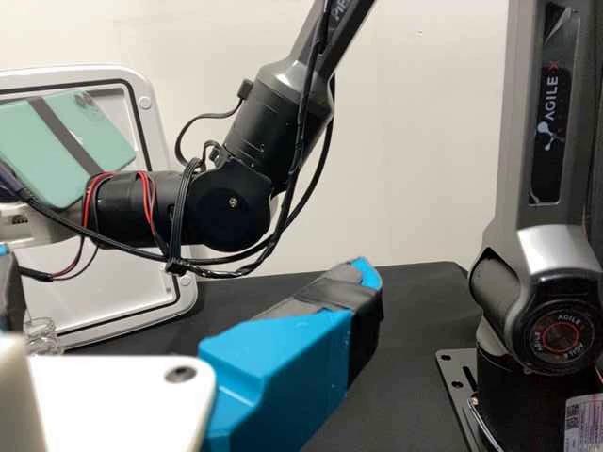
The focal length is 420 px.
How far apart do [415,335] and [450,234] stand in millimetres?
286

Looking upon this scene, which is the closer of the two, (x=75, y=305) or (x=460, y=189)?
(x=75, y=305)

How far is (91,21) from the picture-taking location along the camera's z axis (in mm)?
666

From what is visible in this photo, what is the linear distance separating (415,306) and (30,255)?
532mm

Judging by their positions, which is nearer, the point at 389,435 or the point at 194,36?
the point at 389,435

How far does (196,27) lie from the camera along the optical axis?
67.0 cm

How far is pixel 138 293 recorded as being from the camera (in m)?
0.633

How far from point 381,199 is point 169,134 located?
0.379 m

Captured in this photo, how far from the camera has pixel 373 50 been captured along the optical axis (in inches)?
26.57

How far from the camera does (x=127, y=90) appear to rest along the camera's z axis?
572mm

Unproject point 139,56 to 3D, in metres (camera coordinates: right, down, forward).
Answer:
(-0.254, -0.274, 0.680)

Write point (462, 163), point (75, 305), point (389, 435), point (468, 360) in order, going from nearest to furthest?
point (389, 435)
point (468, 360)
point (75, 305)
point (462, 163)

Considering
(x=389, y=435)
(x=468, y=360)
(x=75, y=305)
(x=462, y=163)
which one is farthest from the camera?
(x=462, y=163)

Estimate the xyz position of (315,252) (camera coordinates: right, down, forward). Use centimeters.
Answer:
(2.9, 4.6, 76.5)

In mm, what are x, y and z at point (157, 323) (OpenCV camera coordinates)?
(-216, 147, 648)

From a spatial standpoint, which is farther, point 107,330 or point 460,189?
point 460,189

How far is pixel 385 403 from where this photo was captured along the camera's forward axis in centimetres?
41.5

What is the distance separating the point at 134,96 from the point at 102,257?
0.755 ft

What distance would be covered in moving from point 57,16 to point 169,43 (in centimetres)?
17.3

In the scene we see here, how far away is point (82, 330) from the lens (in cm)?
60.5

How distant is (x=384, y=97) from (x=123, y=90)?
39.7 centimetres

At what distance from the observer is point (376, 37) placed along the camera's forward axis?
0.670m

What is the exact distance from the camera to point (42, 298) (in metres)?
0.590
